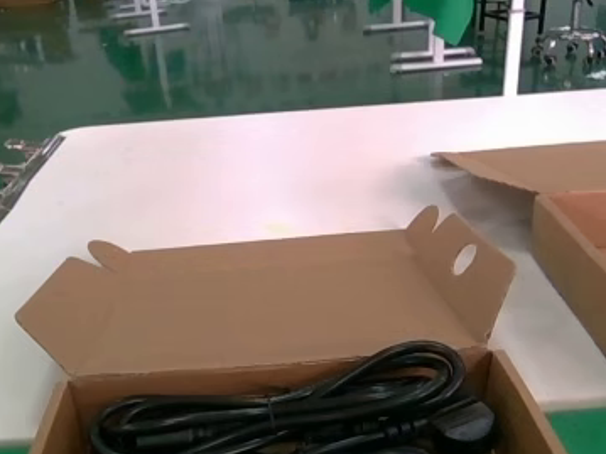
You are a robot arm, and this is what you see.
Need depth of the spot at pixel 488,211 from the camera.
57.0 cm
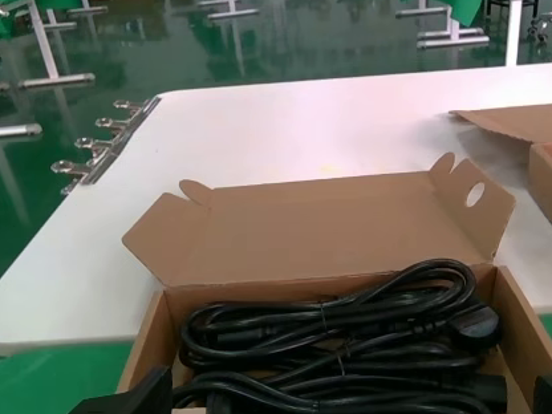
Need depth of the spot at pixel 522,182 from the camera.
48.9 cm
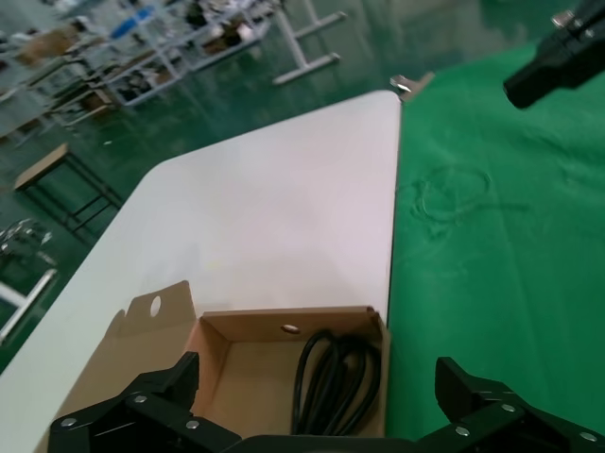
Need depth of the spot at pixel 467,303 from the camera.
28.7 cm
